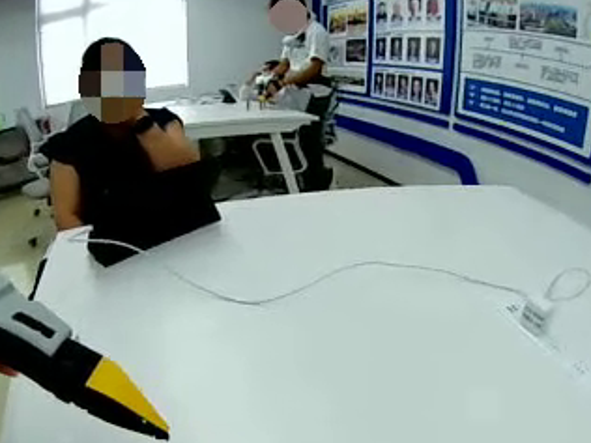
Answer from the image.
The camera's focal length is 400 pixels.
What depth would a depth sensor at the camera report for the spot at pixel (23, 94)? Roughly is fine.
About 11 ft.
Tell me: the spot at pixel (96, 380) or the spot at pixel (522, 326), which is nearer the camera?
The spot at pixel (96, 380).
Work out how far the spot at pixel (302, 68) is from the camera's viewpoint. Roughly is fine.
About 8 ft.
